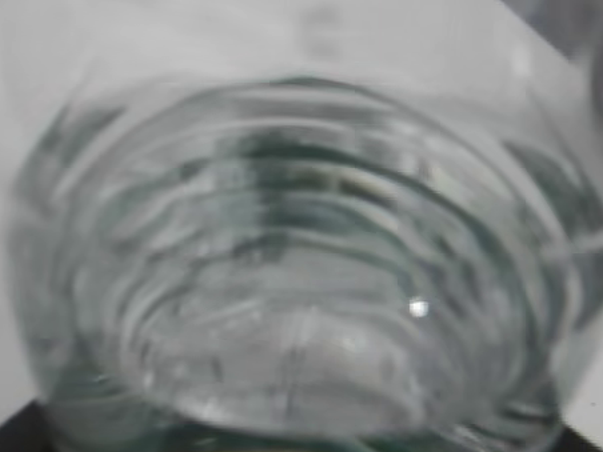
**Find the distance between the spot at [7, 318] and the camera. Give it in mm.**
186 millimeters.

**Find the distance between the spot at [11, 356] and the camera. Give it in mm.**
173 millimeters.

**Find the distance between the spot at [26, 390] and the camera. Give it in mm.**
166 millimeters.

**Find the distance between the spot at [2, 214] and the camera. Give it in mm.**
228 millimeters.

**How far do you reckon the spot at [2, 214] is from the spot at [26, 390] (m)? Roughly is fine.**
0.09 meters.

